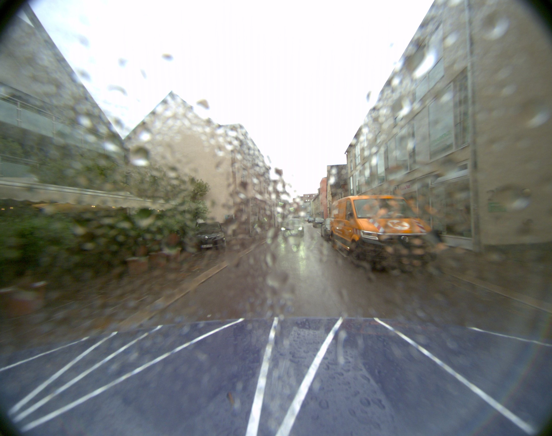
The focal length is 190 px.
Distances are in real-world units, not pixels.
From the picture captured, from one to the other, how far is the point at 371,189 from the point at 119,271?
57.1ft

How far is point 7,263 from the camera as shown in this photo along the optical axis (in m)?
2.85

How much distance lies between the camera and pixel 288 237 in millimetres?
16219

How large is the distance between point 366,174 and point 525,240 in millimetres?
13252

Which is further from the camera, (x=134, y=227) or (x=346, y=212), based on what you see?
(x=346, y=212)

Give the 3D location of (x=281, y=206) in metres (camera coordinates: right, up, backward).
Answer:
(0.96, 2.77, -39.38)

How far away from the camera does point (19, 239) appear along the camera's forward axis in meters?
3.14

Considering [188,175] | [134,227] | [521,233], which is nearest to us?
[134,227]

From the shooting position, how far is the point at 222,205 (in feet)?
45.9

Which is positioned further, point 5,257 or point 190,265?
point 190,265

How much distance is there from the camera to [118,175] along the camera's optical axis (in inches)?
350

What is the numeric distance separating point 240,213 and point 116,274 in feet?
28.8

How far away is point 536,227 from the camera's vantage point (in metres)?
5.93

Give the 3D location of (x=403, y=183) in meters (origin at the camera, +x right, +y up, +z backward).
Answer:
(7.21, 2.09, -11.07)

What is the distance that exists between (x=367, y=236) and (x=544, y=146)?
246 inches

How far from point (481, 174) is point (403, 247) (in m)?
4.23

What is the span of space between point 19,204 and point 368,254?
7366 mm

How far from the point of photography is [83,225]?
8.46 metres

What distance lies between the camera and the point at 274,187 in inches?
1275

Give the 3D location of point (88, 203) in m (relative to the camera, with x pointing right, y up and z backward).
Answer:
(-4.41, 0.39, -4.54)

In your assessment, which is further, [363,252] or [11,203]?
[363,252]

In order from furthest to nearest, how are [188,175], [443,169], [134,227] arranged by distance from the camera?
[188,175], [443,169], [134,227]

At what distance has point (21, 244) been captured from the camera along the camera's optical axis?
3123 mm
